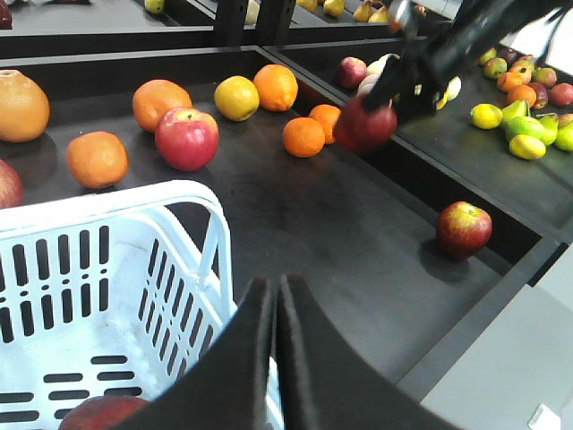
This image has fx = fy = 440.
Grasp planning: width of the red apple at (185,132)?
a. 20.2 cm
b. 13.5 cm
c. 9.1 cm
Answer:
c
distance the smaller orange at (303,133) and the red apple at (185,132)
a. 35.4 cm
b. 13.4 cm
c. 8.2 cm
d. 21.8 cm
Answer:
d
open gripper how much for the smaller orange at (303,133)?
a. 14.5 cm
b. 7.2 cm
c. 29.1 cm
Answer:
b
